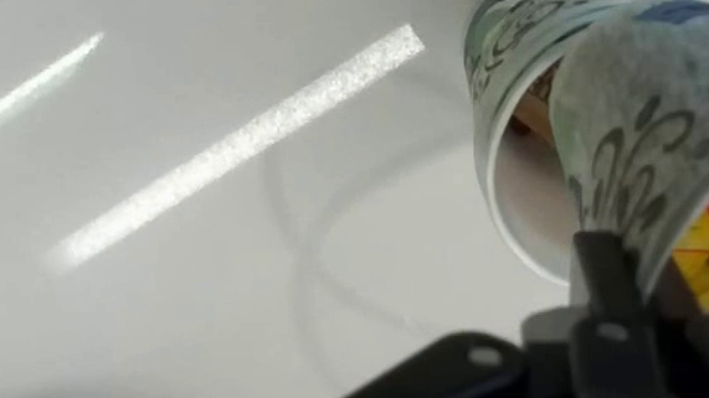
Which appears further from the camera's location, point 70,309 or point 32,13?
point 70,309

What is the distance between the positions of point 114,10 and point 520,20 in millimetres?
167

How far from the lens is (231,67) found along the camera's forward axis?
38.2 cm

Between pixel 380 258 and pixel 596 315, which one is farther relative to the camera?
pixel 380 258

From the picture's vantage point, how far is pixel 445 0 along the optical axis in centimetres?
37.2

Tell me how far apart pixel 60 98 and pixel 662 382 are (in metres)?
0.323

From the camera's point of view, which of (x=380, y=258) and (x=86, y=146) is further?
(x=380, y=258)

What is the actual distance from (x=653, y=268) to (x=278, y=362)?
0.321m

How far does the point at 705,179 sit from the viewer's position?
0.452ft

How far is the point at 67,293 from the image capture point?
0.423 metres

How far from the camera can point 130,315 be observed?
429mm

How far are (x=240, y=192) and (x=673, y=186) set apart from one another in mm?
280

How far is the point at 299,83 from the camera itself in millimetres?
386

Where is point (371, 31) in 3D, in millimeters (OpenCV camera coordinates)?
(8, -70, 377)

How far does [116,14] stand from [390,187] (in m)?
0.134

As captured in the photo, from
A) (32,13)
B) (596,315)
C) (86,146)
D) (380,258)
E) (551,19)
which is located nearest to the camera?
(596,315)

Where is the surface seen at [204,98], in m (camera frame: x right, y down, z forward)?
(-0.061, -0.042, 0.387)

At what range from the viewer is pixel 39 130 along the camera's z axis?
1.280 ft

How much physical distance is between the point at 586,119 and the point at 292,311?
257mm

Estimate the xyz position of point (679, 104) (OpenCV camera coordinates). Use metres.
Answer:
(0.059, -0.017, 0.160)

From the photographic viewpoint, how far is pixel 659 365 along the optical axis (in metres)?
0.116

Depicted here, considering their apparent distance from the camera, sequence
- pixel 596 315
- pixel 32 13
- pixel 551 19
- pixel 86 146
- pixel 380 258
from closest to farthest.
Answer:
1. pixel 596 315
2. pixel 551 19
3. pixel 32 13
4. pixel 86 146
5. pixel 380 258

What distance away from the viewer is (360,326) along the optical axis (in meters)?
0.439
